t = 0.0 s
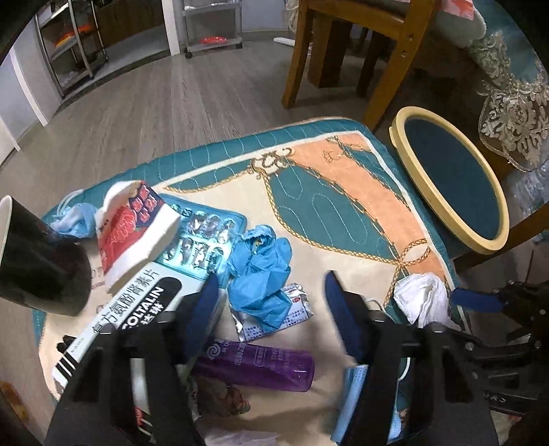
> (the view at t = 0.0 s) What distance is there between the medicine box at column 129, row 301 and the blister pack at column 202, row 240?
7.9 cm
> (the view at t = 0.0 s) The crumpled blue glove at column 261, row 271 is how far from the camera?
12.3 cm
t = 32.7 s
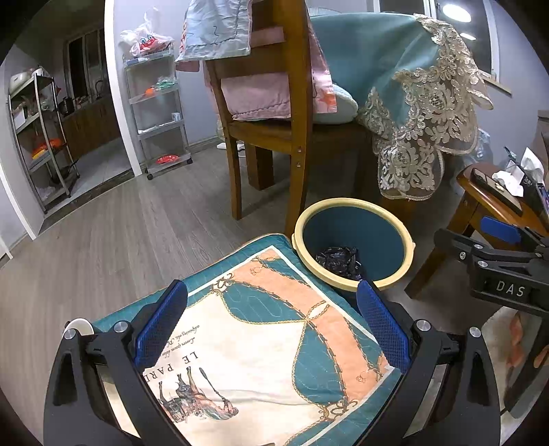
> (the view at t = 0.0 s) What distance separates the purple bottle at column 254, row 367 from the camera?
11.1 cm
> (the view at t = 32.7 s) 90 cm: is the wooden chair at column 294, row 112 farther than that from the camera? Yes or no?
No
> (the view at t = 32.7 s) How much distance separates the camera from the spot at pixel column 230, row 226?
85.4 cm
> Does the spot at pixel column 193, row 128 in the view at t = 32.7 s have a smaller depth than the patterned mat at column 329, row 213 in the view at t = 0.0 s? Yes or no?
No
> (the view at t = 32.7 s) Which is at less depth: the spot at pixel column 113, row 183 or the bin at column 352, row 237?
The bin at column 352, row 237
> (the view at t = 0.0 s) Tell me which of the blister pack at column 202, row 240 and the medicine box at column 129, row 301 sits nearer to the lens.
The medicine box
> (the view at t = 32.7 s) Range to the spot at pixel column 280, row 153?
135.8 cm
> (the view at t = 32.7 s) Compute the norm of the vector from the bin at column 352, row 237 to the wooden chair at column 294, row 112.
35.6 cm
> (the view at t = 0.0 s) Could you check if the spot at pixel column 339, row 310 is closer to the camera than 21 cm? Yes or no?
Yes
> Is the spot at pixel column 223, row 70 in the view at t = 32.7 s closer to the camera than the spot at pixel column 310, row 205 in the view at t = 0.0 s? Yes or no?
No
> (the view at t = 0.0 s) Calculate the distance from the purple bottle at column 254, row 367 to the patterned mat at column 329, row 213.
14.6 cm
